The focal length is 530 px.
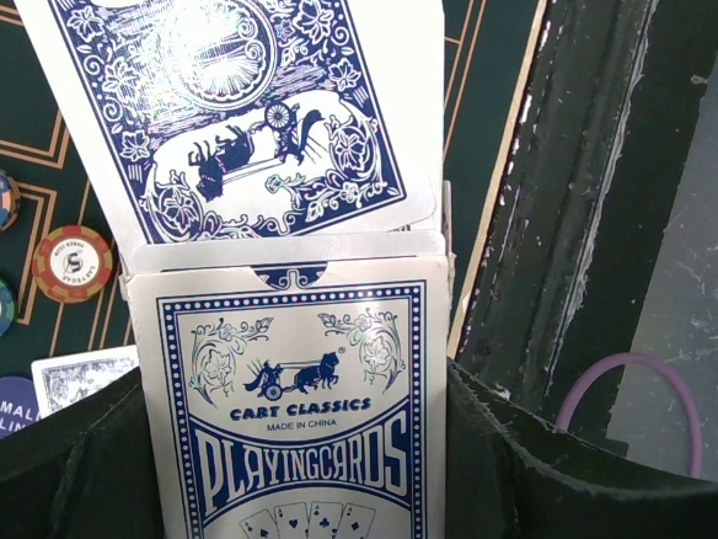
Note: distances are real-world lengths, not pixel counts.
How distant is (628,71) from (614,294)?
13.9 cm

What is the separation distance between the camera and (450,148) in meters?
0.32

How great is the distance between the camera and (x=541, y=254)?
13.27 inches

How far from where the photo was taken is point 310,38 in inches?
3.93

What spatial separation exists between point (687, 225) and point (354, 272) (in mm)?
321

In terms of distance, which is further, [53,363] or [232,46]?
[53,363]

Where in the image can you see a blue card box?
[304, 416]

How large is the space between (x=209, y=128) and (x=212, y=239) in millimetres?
21

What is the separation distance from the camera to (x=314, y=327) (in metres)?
0.11

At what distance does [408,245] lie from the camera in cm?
10.8

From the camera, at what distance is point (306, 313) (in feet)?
0.35

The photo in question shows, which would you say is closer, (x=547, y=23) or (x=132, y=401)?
(x=132, y=401)

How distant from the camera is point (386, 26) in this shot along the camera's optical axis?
0.333 feet

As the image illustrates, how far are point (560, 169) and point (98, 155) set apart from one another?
29.7 centimetres

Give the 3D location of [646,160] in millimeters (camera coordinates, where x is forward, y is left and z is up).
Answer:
(340, -180, 69)

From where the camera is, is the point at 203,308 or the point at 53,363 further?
the point at 53,363

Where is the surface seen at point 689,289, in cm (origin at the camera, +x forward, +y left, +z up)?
(35.0, -21.4, -1.3)

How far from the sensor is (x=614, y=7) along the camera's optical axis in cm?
33.2
